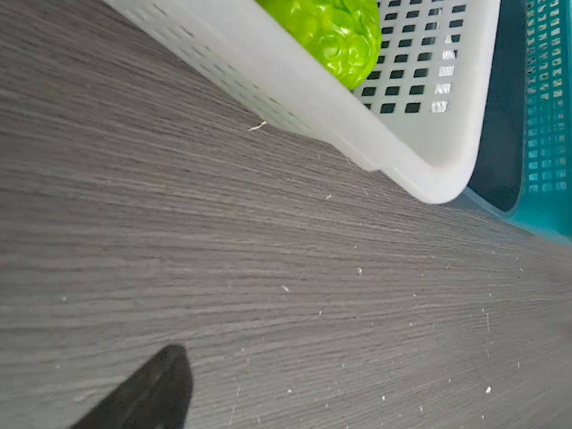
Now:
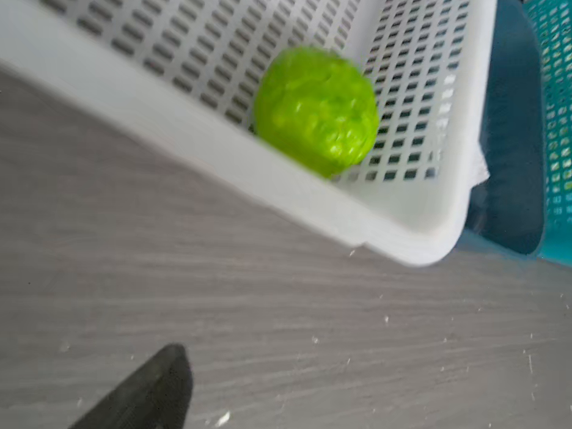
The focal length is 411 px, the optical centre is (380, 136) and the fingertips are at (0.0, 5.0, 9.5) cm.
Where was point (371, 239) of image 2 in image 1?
[390, 164]
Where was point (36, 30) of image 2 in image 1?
out of view
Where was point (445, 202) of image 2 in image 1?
[456, 139]
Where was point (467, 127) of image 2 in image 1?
[480, 60]
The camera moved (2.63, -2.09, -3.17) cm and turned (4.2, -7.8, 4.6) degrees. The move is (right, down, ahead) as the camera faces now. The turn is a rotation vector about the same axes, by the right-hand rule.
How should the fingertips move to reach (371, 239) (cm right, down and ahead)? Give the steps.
Same point in image 1: (390, 164)
Lens distortion: small
With the camera's turn undone = (390, 164) rotated by (-4.2, 7.8, -4.6) degrees = (450, 192)
Disparity in x = 450 - 371 = 79 px
Pixels from centre = 450 - 380 = 70 px
Depth = (focal length * move right - pixels from centre * move ahead) / disparity = (411 * 2.63 - 70 * (-3.17)) / 79 = (1080.93 - (-221.9)) / 79 = 1302.83 / 79 = 16.5 cm
Right of the camera ≈ -0.4 cm
Down from the camera ≈ 3.9 cm
Offset = (right, down, depth) - fingertips = (-0.4, 3.9, 16.5) - (0.0, 5.0, 9.5) = (-0.4, -1.1, 7.0) cm
If I closed now, would that point be between the fingertips? no
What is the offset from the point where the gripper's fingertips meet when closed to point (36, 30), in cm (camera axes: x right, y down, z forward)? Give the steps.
Same point in image 1: out of view, so can't triangulate
Estimated depth ≈ 10.4 cm
Right of the camera ≈ -8.7 cm
Down from the camera ≈ -2.5 cm
Offset = (right, down, depth) - fingertips = (-8.7, -2.5, 10.4) - (0.0, 5.0, 9.5) = (-8.7, -7.5, 0.9) cm
If I closed now, would that point be between the fingertips? no
